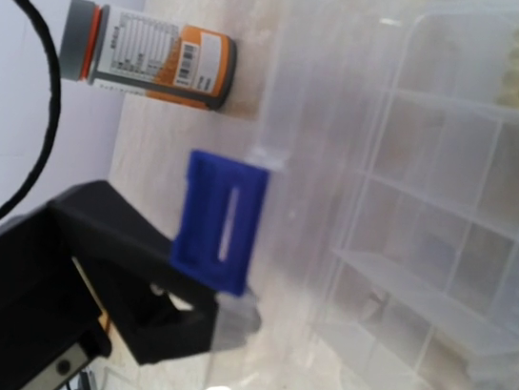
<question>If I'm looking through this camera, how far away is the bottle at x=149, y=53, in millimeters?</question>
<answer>282mm</answer>
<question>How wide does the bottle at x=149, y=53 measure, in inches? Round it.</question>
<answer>2in</answer>
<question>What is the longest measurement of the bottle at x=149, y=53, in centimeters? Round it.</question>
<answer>11cm</answer>
